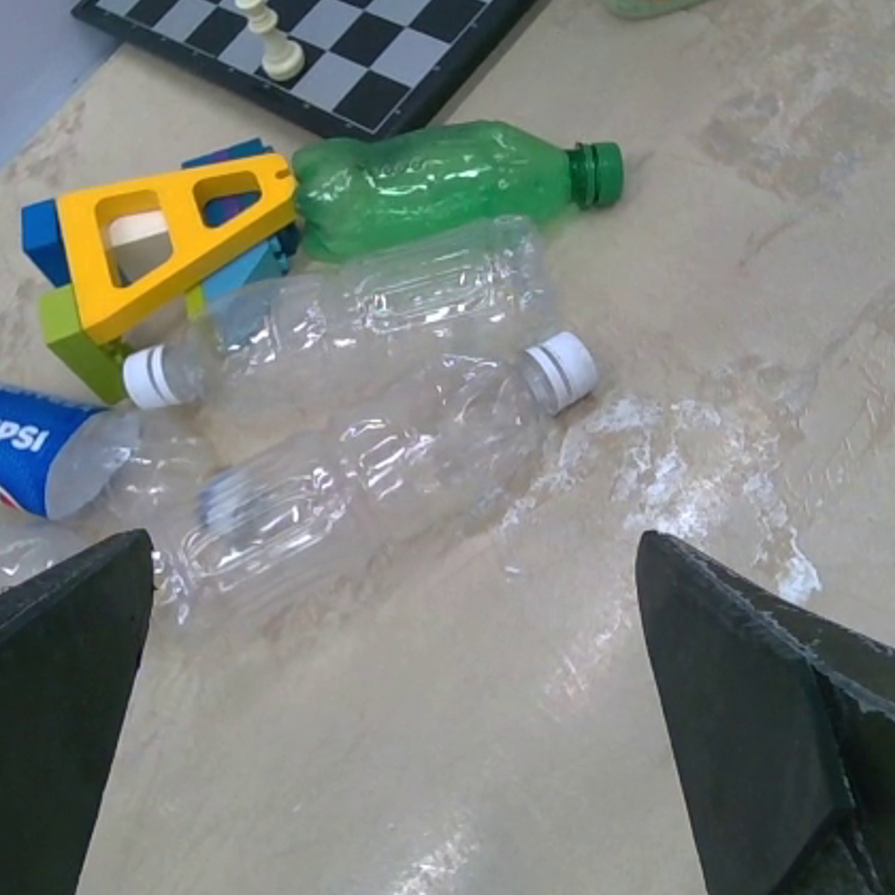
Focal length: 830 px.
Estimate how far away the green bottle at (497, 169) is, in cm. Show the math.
Actual span ≈ 15.6 cm
Edge pixels: (300, 207), (616, 147)
Apparent span = √((616 - 300)² + (207 - 147)²) = 322 px
Distance from the camera = focal length × actual span / apparent span = 830 × 15.6 / 322 = 40.2 cm
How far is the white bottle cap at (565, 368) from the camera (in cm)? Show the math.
Actual span ≈ 2.9 cm
Edge pixels: (550, 337), (579, 397)
Apparent span = √((579 - 550)² + (397 - 337)²) = 67 px
Distance from the camera = focal length × actual span / apparent span = 830 × 2.9 / 67 = 35.9 cm
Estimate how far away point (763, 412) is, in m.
0.360
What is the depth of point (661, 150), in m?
0.430
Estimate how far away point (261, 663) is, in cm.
37.3
